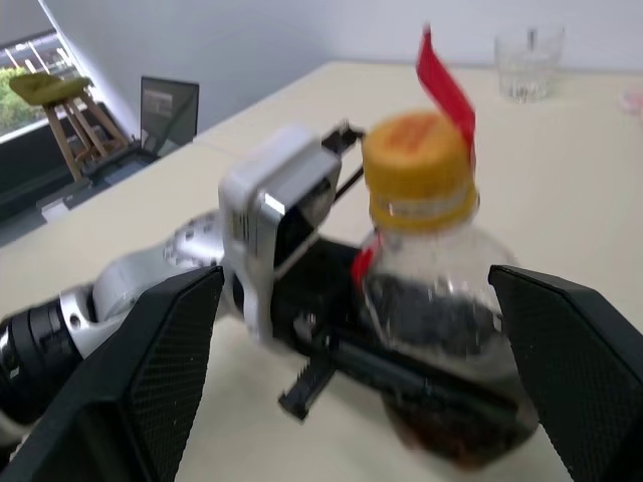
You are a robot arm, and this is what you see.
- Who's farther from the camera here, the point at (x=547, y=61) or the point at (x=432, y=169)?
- That would be the point at (x=547, y=61).
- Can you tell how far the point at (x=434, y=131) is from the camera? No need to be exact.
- Maybe 11 cm.
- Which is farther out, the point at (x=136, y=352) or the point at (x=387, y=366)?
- The point at (x=387, y=366) is the farther one.
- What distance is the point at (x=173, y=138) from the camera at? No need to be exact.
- Around 101 cm.
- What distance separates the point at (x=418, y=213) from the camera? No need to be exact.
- The point at (x=418, y=213) sits about 12 cm away.
